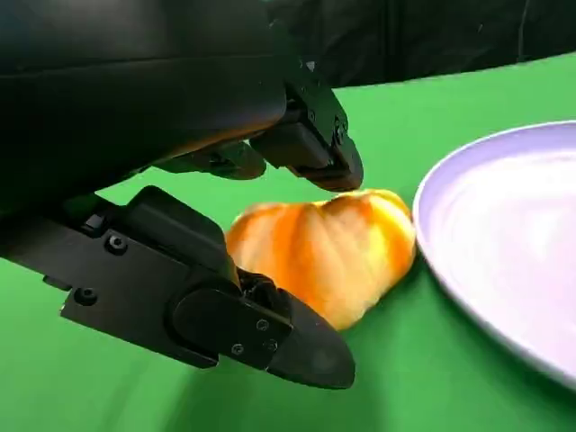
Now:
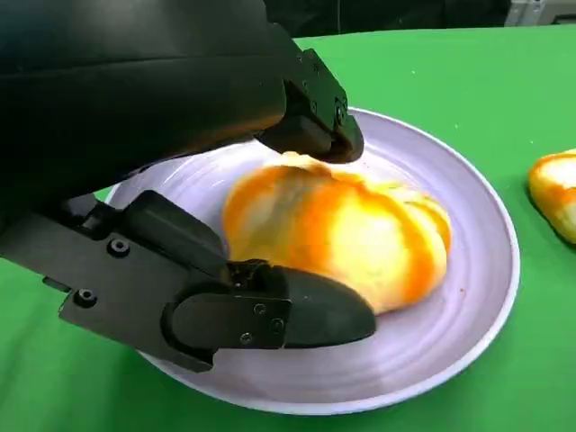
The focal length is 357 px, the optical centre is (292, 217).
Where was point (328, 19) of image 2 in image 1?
[508, 48]
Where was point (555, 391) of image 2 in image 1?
out of view
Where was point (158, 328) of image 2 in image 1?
on the gripper
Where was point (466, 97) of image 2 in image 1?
out of view
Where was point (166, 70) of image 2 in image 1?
on the gripper
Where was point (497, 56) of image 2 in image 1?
out of view
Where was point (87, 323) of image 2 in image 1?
on the gripper
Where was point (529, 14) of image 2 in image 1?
out of view
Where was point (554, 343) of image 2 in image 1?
out of view
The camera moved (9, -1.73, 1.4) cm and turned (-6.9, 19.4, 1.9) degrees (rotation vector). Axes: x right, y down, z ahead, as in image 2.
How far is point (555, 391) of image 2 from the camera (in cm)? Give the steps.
In image 1: out of view, so can't triangulate
Depth: about 13.4 cm
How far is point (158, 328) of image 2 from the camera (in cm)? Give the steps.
In image 1: it moves with the camera, so can't triangulate
Depth: about 8.4 cm
